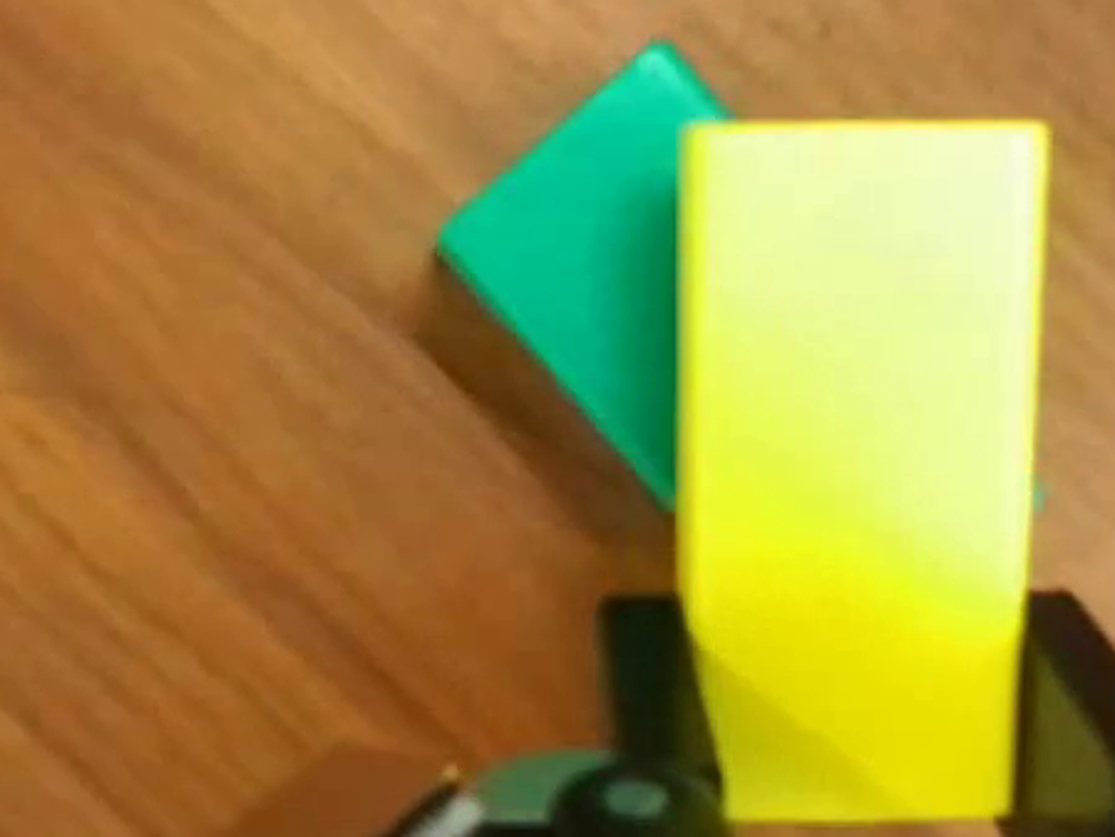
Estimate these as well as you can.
Compute the real length of the yellow block located at (860, 229).
a. 1 inch
b. 5 inches
c. 2 inches
d. 9 inches
c
Width of the yellow block located at (860, 229) please.
a. 1 inch
b. 3 inches
a
Looking at this photo, what's the depth of the green block located at (562, 242)?
a. 10 inches
b. 7 inches
b
